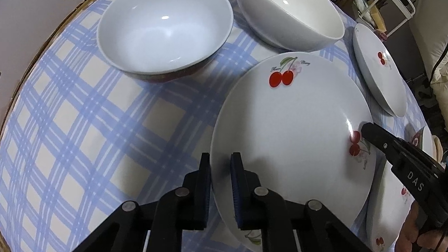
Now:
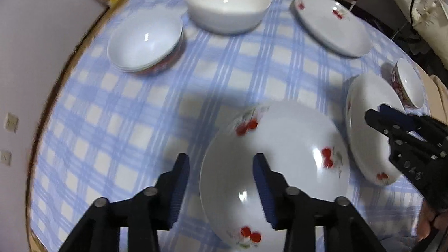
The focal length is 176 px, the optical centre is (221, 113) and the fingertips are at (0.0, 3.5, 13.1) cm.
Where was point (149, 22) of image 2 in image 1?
out of view
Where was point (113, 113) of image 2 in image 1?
[91, 125]
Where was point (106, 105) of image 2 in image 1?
[83, 108]
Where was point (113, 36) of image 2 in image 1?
[114, 4]
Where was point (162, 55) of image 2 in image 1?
[191, 62]
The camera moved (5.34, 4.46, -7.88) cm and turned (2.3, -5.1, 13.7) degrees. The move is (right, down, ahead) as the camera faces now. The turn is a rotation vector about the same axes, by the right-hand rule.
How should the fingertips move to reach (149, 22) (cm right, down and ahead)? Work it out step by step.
Same point in image 1: out of view, so can't triangulate
Estimated depth ≈ 22.6 cm
Right of the camera ≈ -11.0 cm
Down from the camera ≈ -14.0 cm
Offset = (right, down, depth) - fingertips = (-11.0, -14.0, 22.6) - (0.0, 3.5, 13.1) = (-11.0, -17.5, 9.5) cm
Would the fingertips close on that exact spot? no
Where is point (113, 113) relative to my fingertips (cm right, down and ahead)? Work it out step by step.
Same point in image 1: (91, 125)
Lens distortion: too large to triangulate
Estimated depth ≈ 22.1 cm
Right of the camera ≈ -15.9 cm
Down from the camera ≈ 0.0 cm
Offset = (right, down, depth) - fingertips = (-15.9, 0.0, 22.1) - (0.0, 3.5, 13.1) = (-15.9, -3.5, 9.0) cm
Would the fingertips close on that exact spot? no
